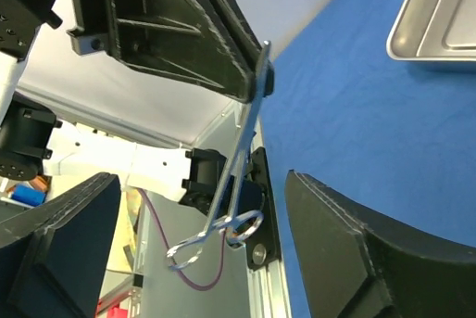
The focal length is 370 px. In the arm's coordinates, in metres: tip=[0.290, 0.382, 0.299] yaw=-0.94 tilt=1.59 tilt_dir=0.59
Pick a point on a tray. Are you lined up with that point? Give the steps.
Tray: pixel (450, 8)
Going straight down, the gripper lands: right of the picture
Error right in the picture ≈ 0.078 m (measured in the arm's xy plane; from this camera angle, the point appears left of the landing spot)
Error up in the picture ≈ 0.285 m
Picture right, in the arm's axes = (cos(yaw), sin(yaw)) = (cos(-0.94), sin(-0.94)) = (0.590, -0.808)
Picture up, in the arm's axes = (-sin(yaw), cos(yaw)) = (0.808, 0.590)
Move = error right × picture right + error up × picture up = 0.078 × (0.590, -0.808) + 0.285 × (0.808, 0.590) = (0.276, 0.105) m
Target = tip + move = (0.290, 0.382) + (0.276, 0.105) = (0.566, 0.487) m
Distance to move = √(0.276² + 0.105²) = 0.295 m
Lined up (within 0.02 m)? 0.295 ≥ 0.02, so no
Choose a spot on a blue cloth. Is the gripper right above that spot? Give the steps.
Blue cloth: pixel (403, 138)
Going straight down, the gripper lands: right of the picture
Error right in the picture ≈ -0.033 m
Error up in the picture ≈ 0.174 m
Picture right, in the arm's axes = (cos(yaw), sin(yaw)) = (cos(-0.94), sin(-0.94)) = (0.590, -0.808)
Picture up, in the arm's axes = (-sin(yaw), cos(yaw)) = (0.808, 0.590)
Move = error right × picture right + error up × picture up = -0.033 × (0.590, -0.808) + 0.174 × (0.808, 0.590) = (0.121, 0.129) m
Target = tip + move = (0.290, 0.382) + (0.121, 0.129) = (0.411, 0.511) m
Distance to move = √(0.121² + 0.129²) = 0.177 m
Lined up (within 0.02 m)? 0.177 ≥ 0.02, so no
